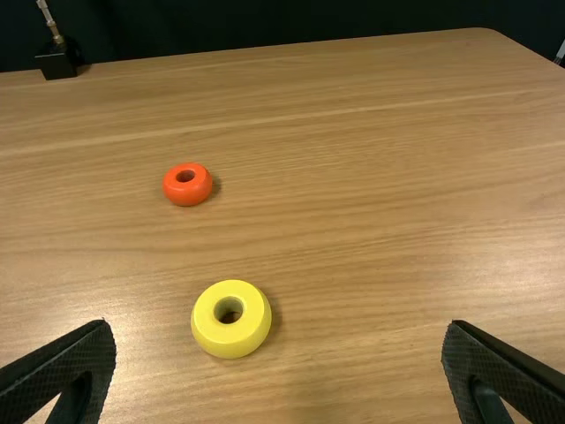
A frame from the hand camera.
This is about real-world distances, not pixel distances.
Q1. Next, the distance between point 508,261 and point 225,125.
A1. Somewhere around 30.4 cm.

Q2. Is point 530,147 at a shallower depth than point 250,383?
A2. No.

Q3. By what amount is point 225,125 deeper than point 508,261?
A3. Looks like 14.8 cm.

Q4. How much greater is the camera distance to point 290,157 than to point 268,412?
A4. The gap is 16.2 cm.

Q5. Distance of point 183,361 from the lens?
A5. 20.6 cm from the camera.

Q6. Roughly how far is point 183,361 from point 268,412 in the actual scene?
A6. ~5.9 cm

